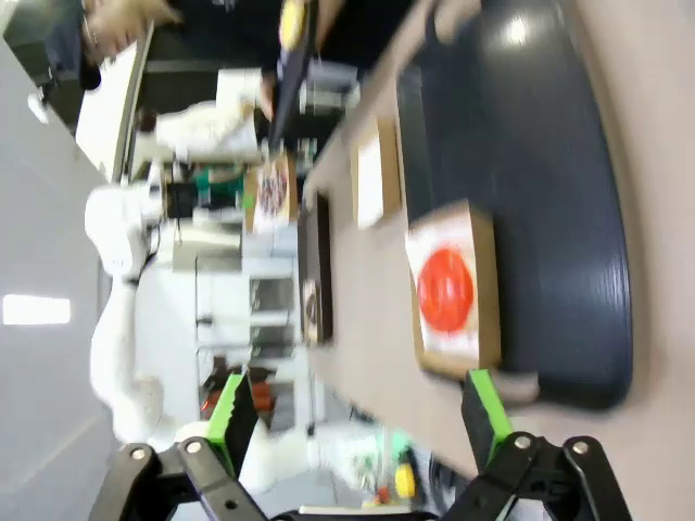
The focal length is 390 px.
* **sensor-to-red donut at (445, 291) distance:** 38.1 centimeters.
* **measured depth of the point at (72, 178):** 265.9 centimeters.
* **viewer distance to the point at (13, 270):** 180.3 centimeters.
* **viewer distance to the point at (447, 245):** 38.0 centimeters.
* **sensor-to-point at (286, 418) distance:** 403.0 centimeters.
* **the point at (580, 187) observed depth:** 24.9 centimeters.
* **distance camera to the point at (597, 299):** 23.8 centimeters.
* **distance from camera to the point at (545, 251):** 28.7 centimeters.
